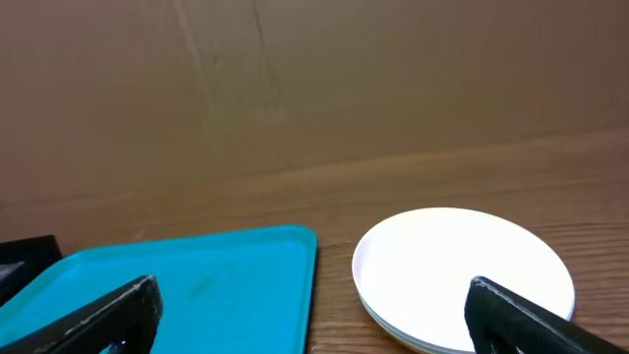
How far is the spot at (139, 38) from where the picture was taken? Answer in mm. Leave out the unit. 597
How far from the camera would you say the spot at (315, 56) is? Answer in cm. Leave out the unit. 55.6
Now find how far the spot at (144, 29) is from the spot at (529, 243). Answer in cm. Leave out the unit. 68.3
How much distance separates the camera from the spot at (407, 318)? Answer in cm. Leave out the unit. 28.5
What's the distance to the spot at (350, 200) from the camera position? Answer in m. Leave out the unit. 0.496
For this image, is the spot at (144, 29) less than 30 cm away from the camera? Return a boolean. false
